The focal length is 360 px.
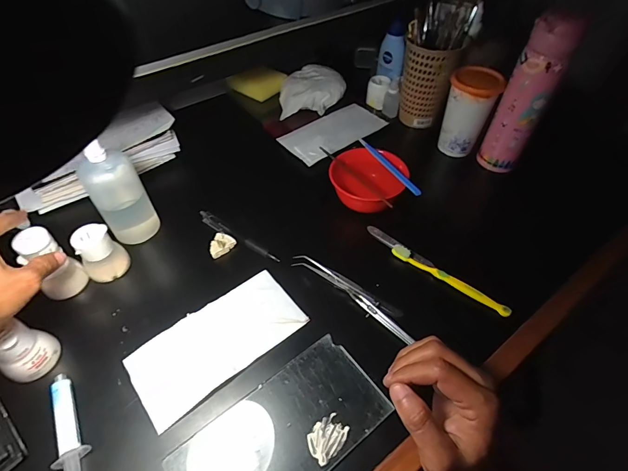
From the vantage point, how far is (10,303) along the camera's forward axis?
0.30 meters

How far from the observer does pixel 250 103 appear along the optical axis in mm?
713

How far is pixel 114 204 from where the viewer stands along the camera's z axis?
448mm

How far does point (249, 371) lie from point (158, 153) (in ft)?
1.28

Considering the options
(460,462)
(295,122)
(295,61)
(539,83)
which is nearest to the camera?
(460,462)

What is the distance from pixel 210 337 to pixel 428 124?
1.705 feet

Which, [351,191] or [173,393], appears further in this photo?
[351,191]

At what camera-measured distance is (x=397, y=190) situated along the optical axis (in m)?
0.51

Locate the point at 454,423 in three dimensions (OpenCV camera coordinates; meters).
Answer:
(0.111, 0.148, 0.282)

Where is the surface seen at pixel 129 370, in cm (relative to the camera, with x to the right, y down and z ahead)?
(-19.6, 14.4, 38.0)

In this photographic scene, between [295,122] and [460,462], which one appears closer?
[460,462]

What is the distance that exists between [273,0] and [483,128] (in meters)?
0.38

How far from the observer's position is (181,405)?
1.184ft

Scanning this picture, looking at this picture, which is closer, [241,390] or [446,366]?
[446,366]

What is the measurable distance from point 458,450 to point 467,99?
463 mm

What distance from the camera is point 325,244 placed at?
616 millimetres

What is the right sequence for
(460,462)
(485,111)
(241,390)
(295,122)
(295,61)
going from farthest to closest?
(295,61)
(295,122)
(485,111)
(241,390)
(460,462)

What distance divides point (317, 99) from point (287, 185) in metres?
0.17

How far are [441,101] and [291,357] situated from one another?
493mm

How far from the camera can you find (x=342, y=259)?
0.59 meters

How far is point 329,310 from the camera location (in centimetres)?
42.9

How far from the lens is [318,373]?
0.38m

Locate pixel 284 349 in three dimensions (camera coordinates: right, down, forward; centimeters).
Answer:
(-3.3, 12.7, 39.7)
